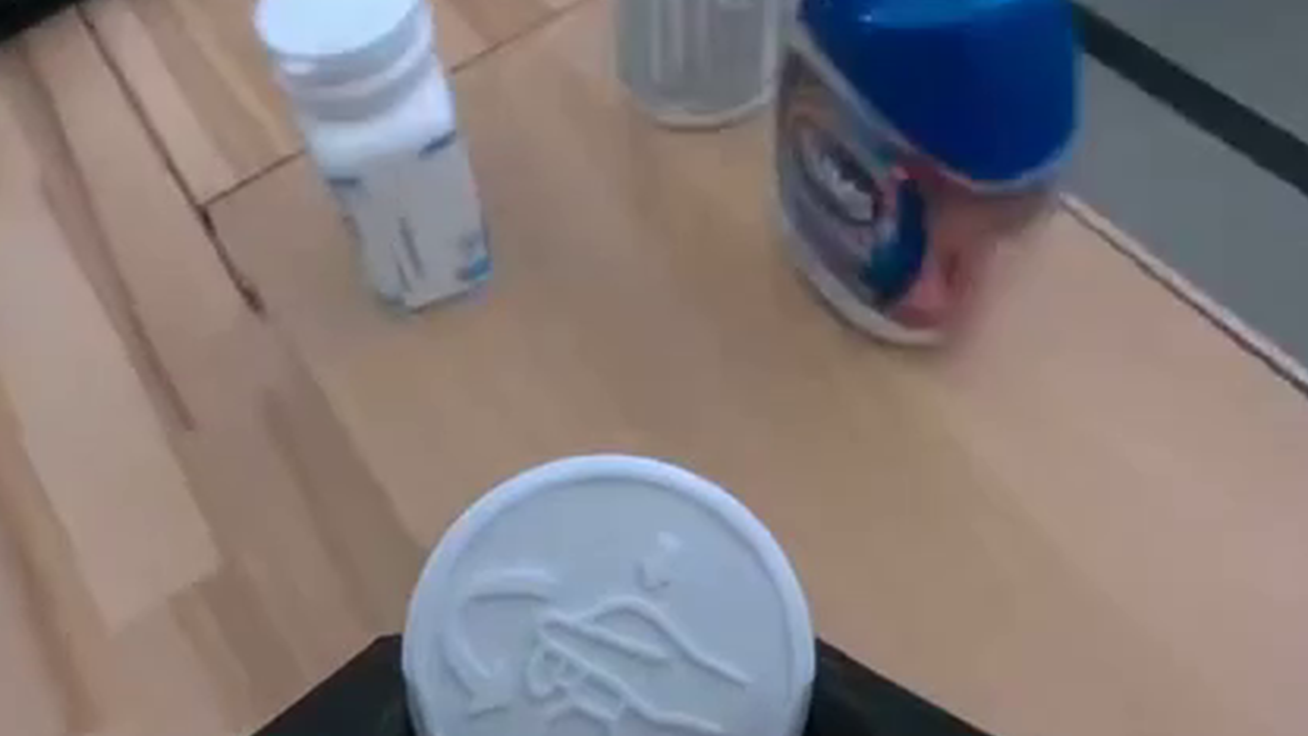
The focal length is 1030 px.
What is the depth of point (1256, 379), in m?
0.244
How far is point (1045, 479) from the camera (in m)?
0.240
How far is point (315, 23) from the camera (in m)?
0.229
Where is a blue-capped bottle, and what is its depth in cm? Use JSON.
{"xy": [929, 83], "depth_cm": 19.6}
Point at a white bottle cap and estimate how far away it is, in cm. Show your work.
Position in the image: (605, 655)
Opposite edges: (404, 660), (812, 660)
Span in pixels = 812 - 404 = 408 px
Actual span ≈ 3.8 cm
Depth = focal length × actual span / span in pixels = 1030 × 3.8 / 408 = 9.6 cm
